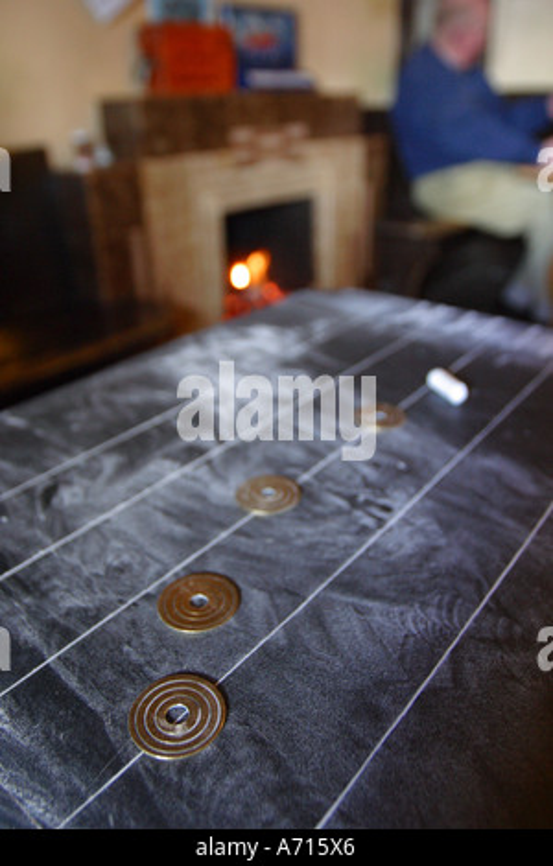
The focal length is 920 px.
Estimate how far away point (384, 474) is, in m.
2.087
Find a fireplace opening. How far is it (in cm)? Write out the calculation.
Location: (268, 255)
Endpoints: (227, 317), (305, 199)
Span in the image = sqrt((305 - 227)**2 + (317 - 199)**2) = 141 px
Physical span ~ 67.2 cm
Depth = focal length * physical span / span in the image = 920 * 67.2 / 141 = 438.5 cm
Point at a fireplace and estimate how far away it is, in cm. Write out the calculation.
Location: (253, 194)
Endpoints: (146, 236), (367, 199)
Span in the image = sqrt((367 - 146)**2 + (236 - 199)**2) = 224 px
Physical span ~ 96.1 cm
Depth = focal length * physical span / span in the image = 920 * 96.1 / 224 = 394.7 cm
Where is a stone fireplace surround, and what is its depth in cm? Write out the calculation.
Location: (222, 183)
Endpoints: (89, 220), (384, 157)
Span in the image = sqrt((384 - 89)**2 + (220 - 157)**2) = 302 px
Physical span ~ 124.3 cm
Depth = focal length * physical span / span in the image = 920 * 124.3 / 302 = 378.7 cm
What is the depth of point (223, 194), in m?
3.852
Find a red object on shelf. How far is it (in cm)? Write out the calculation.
Location: (188, 58)
Endpoints: (141, 48), (235, 67)
Span in the image = sqrt((235 - 141)**2 + (67 - 48)**2) = 96 px
Physical span ~ 37.1 cm
Depth = focal length * physical span / span in the image = 920 * 37.1 / 96 = 355.5 cm
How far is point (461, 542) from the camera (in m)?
1.935
